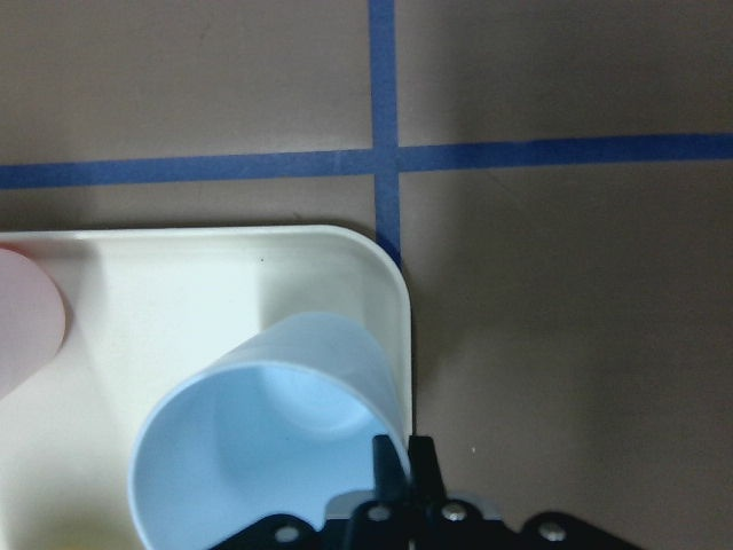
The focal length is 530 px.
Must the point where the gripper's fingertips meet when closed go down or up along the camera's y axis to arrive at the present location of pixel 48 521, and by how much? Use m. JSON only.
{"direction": "down", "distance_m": 0.059}

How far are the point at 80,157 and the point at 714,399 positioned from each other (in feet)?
0.924

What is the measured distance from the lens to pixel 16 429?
0.796 feet

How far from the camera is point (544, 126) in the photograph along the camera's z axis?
205 millimetres

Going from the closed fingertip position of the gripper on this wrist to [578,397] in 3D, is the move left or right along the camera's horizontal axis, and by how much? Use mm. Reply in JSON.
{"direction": "right", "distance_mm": 76}

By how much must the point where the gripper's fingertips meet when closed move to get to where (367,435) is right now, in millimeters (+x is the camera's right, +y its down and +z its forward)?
(-13, 6, 51)

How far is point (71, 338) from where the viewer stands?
232 mm

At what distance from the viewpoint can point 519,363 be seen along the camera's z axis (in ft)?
0.733

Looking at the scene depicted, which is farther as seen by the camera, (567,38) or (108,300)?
(108,300)

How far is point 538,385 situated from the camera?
0.737 ft

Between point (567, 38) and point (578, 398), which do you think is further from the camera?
point (578, 398)

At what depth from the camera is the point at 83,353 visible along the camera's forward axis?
233mm

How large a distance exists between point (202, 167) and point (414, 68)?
0.306ft

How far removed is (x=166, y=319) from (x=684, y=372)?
21.8 cm

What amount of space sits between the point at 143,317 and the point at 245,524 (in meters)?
0.101

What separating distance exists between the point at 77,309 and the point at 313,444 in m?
0.118

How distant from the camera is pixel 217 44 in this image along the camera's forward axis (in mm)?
207

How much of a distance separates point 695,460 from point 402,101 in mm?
195

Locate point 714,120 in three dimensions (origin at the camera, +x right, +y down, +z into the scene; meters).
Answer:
(0.131, -0.059, 0.201)

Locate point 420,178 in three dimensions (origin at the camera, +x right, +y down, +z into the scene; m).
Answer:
(0.021, -0.040, 0.212)

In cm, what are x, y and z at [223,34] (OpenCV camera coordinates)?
(-5.6, -9.4, 20.6)

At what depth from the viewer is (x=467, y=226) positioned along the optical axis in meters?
0.214

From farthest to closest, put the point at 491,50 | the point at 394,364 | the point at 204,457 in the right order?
the point at 394,364, the point at 491,50, the point at 204,457

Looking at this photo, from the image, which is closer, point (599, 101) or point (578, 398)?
point (599, 101)

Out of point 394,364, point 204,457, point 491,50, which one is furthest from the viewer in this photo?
point 394,364

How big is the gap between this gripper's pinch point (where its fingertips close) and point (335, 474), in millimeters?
49

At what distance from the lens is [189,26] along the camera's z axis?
206 millimetres
